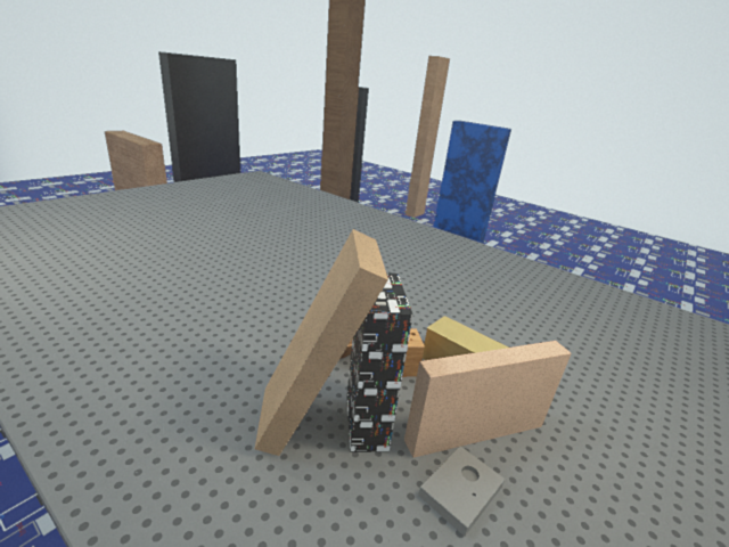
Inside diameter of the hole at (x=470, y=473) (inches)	0.8
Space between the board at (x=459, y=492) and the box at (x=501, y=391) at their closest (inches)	0.3
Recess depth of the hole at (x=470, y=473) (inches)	0.3
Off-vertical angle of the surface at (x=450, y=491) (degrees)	90
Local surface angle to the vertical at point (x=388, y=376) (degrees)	0
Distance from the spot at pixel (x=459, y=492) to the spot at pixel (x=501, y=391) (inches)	4.9
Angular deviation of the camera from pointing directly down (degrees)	64
